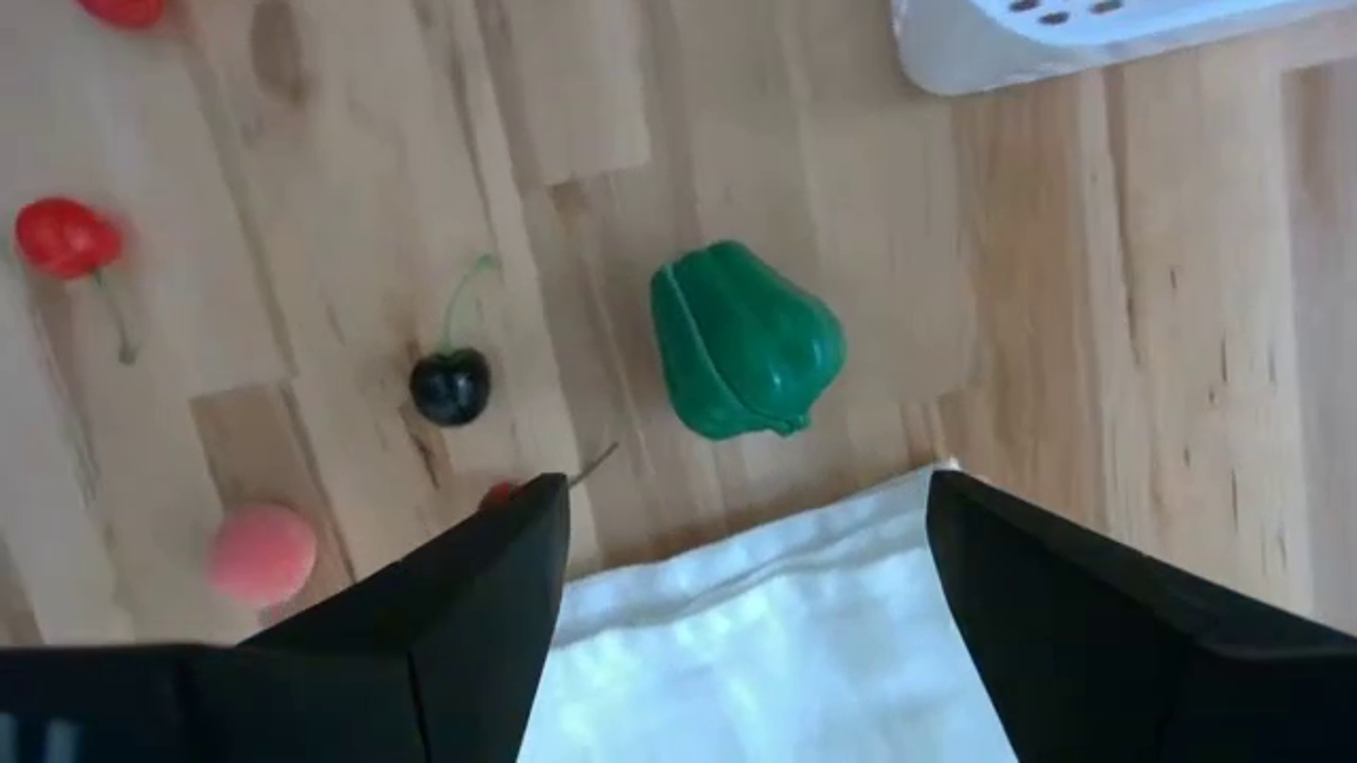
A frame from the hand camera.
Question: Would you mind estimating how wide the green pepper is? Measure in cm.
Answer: 4.9

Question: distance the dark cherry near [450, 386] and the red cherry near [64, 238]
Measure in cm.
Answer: 12.9

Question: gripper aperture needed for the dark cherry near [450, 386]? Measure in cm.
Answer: 2.4

